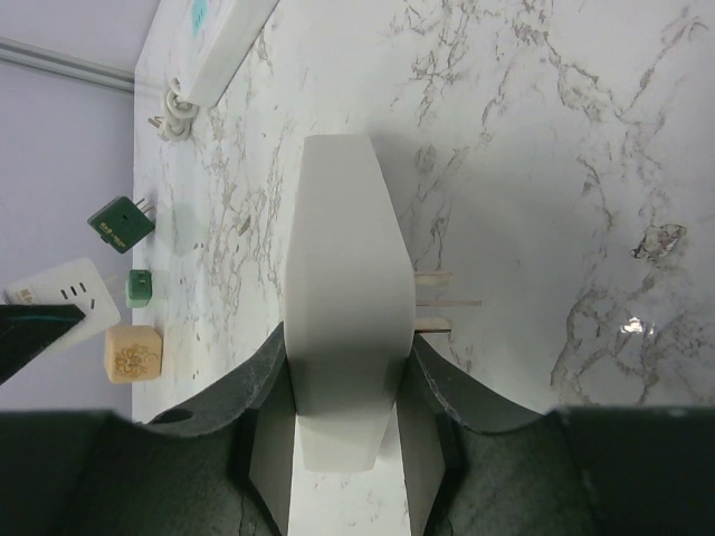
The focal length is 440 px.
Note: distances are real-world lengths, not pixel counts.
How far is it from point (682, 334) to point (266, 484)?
0.107 metres

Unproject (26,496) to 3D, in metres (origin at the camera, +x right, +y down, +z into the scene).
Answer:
(-0.023, 0.016, 0.030)

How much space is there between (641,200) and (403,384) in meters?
0.083

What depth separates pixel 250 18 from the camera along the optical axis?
1.039 feet

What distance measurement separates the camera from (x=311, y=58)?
268 mm

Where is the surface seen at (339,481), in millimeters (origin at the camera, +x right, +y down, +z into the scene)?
(-9, 112, 229)

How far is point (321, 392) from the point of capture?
11.4 centimetres

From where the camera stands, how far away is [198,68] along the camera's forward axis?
1.177ft

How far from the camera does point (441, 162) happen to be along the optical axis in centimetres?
17.9

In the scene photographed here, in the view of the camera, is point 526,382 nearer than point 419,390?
No

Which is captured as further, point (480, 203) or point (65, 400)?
point (65, 400)

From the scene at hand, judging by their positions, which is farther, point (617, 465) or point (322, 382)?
point (322, 382)

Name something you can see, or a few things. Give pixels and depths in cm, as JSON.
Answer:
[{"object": "white block", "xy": [341, 269], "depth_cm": 10.0}]

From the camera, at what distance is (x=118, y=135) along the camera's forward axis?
0.781 meters

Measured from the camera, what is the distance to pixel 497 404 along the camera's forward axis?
0.256 ft

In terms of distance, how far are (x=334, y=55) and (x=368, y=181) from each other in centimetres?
14.9

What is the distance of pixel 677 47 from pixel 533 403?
0.359ft

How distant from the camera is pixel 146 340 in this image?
0.528 m
